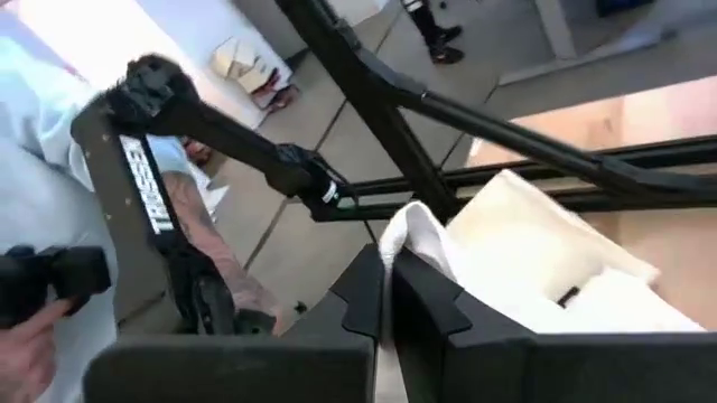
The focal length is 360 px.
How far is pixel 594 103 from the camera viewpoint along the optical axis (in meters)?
0.500

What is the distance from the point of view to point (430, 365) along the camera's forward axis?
0.214ft

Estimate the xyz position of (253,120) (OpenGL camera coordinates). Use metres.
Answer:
(-1.188, 0.940, -4.160)

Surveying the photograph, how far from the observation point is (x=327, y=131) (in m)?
3.126

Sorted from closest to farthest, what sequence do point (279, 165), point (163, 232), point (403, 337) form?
point (403, 337) → point (163, 232) → point (279, 165)

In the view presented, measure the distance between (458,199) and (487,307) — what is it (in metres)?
0.435

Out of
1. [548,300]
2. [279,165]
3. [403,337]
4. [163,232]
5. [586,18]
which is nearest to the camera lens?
[403,337]

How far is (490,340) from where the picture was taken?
0.057 m

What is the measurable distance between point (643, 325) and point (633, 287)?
32 millimetres

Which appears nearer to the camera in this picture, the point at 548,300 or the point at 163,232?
the point at 163,232

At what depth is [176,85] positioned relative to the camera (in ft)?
1.241

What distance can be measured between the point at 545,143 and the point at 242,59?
4.081 m

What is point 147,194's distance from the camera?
0.279m

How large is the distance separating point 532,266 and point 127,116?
40.9cm

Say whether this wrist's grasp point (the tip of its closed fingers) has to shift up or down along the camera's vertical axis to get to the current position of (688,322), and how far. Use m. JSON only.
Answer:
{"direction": "down", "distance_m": 0.079}

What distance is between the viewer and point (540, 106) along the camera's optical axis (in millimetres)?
1845

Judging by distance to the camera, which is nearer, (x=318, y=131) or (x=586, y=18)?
(x=586, y=18)

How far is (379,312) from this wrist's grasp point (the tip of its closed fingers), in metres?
0.041

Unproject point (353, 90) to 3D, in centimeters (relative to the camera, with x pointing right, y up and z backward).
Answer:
(-0.4, 12.3, -39.7)

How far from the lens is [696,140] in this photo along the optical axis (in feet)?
1.179

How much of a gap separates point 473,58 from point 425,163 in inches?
92.14

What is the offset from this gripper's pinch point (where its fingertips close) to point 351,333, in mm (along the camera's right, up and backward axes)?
(-12, -3, 51)

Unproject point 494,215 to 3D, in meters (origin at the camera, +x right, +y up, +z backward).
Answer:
(0.158, -0.015, -0.420)

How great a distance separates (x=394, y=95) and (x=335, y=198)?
30.7 centimetres

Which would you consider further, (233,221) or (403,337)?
(233,221)

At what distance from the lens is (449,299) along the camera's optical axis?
0.231ft

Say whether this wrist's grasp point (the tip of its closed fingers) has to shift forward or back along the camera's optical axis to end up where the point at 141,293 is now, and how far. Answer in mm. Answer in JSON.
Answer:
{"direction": "forward", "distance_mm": 134}
